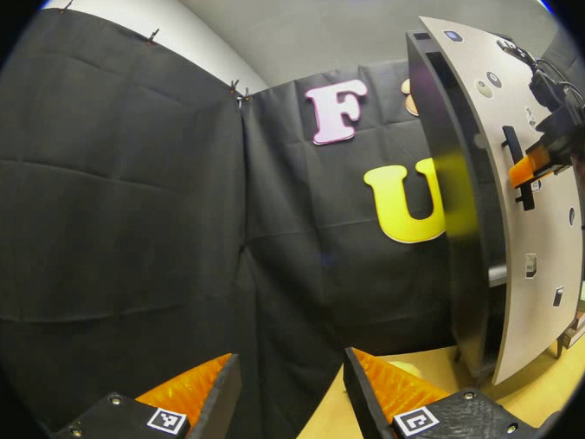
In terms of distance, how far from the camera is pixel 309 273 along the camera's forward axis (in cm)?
94.8

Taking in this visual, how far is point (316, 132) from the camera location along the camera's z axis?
1057mm

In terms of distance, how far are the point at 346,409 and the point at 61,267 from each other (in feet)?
2.727

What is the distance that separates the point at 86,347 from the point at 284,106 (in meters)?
1.274

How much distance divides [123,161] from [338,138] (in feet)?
2.535

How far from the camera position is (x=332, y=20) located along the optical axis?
1876 mm

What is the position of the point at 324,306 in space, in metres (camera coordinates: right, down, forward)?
(0.113, 0.340, 0.909)

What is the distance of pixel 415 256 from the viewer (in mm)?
810

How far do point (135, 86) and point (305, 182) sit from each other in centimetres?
79.7

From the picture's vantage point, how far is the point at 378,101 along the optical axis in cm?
97.9

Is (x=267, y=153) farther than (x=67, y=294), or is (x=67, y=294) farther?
(x=267, y=153)

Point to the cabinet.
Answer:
(463,252)

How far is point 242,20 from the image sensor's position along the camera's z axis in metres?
1.937

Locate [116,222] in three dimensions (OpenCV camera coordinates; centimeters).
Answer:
(-50.6, 1.0, 67.9)

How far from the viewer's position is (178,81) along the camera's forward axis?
1027mm

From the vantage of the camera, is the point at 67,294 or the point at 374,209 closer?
the point at 67,294

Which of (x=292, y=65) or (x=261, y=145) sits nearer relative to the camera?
(x=261, y=145)

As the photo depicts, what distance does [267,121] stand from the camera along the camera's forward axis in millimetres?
1197
